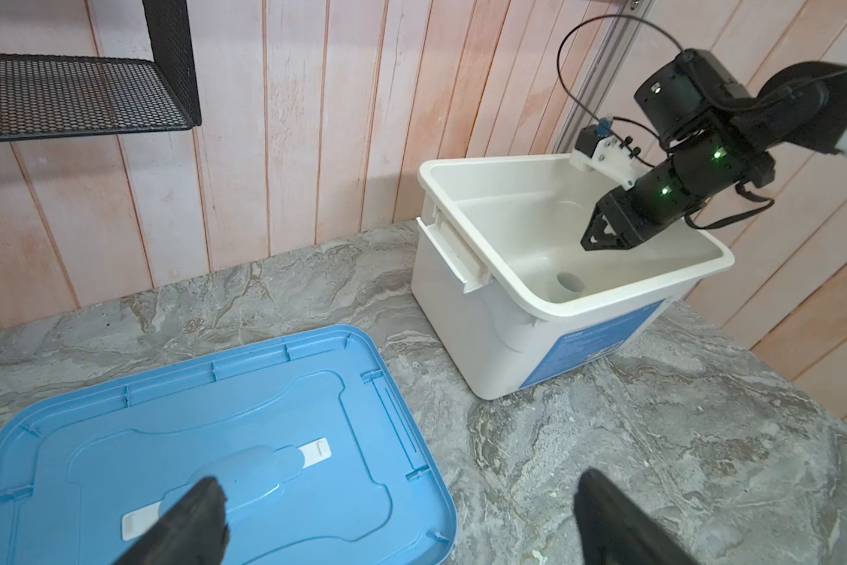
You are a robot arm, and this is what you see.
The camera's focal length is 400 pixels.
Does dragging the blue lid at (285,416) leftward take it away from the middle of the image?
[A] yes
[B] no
A
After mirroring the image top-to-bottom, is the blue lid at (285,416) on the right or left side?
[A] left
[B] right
A
